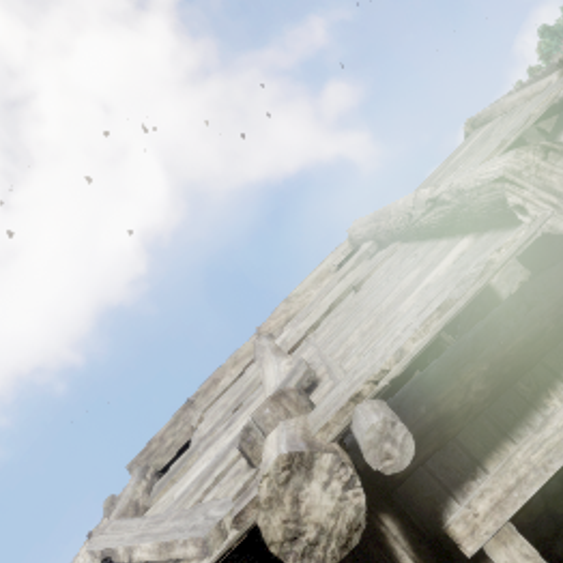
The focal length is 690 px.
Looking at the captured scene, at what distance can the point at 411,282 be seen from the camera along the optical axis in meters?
5.31

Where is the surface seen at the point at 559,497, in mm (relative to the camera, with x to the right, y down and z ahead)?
(3202, 2403, 8272)

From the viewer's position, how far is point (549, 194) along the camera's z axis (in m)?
3.93

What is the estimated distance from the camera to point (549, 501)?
8295 mm

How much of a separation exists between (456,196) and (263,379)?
3.16 metres

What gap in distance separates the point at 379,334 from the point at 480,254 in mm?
1055

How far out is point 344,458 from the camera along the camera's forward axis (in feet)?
12.0

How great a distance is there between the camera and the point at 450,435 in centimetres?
436

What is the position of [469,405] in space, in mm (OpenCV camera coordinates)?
(1150, 718, 4316)

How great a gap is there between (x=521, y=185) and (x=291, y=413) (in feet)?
6.49

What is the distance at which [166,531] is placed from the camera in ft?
15.6

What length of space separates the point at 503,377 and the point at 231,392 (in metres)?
4.77

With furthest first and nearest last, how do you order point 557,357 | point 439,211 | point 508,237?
point 439,211
point 557,357
point 508,237

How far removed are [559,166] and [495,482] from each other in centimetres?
185

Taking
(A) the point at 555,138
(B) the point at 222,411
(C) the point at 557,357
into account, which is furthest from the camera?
(B) the point at 222,411

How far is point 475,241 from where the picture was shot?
15.3ft

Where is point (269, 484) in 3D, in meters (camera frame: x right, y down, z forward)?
(-0.05, 0.99, 3.61)

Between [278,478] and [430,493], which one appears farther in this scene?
[430,493]

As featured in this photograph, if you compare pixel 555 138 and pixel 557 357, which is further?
pixel 555 138

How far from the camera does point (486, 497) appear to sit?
411 centimetres

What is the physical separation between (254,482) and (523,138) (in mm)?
7252

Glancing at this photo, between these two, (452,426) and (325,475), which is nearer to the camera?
(325,475)

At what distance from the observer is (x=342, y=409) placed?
3.90 metres
